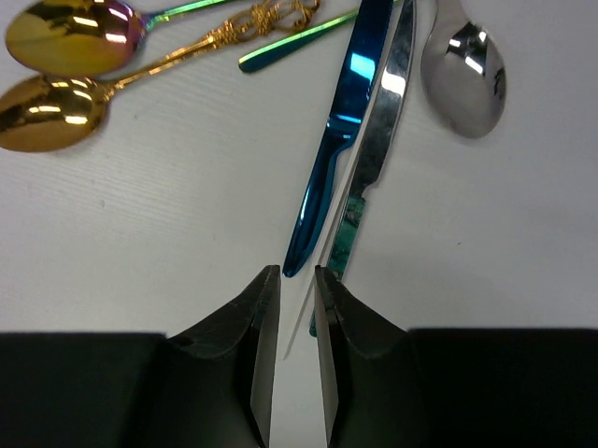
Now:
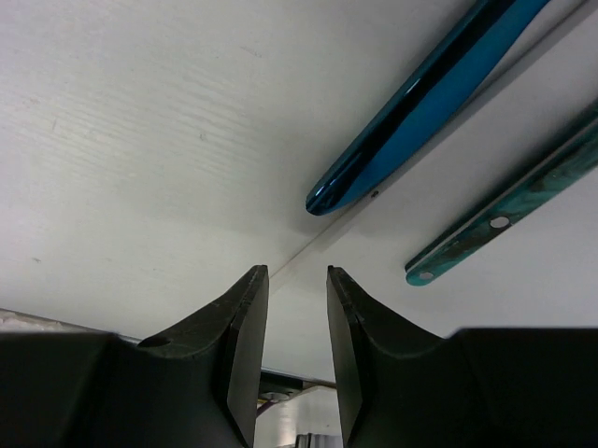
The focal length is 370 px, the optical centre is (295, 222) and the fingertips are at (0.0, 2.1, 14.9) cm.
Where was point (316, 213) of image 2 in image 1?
[289, 275]
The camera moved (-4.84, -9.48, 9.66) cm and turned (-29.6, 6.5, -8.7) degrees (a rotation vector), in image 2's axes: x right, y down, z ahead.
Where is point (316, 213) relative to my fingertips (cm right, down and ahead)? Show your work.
In image 1: (289, 275)
Lens distortion: small
Corrected for the turn = (289, 275) rotated by (29.6, -6.5, 8.7) degrees = (251, 72)
Shift in y = 72 − 213 = -141 px
Pixels from centre = 72 − 222 = -150 px
Depth = (focal length × move down − pixels from centre × move ahead) ÷ shift = (370 × (-9.48) − (-150) × 9.66) ÷ (-141) = (-3507.6 − (-1449)) ÷ (-141) = -2058.6 ÷ (-141) = 14.6 cm
Right of the camera = (x − centre x) × depth ÷ focal length = (316 − 295) × 14.6 ÷ 370 = 0.8 cm
Down from the camera = (y − centre y) × depth ÷ focal length = (213 − 222) × 14.6 ÷ 370 = -0.4 cm
From the fingertips = (right, down, depth) − fingertips = (0.8, -0.4, 14.6) − (0.0, 2.1, 14.9) = (0.8, -2.5, -0.3) cm
Would the fingertips close on that exact spot? no
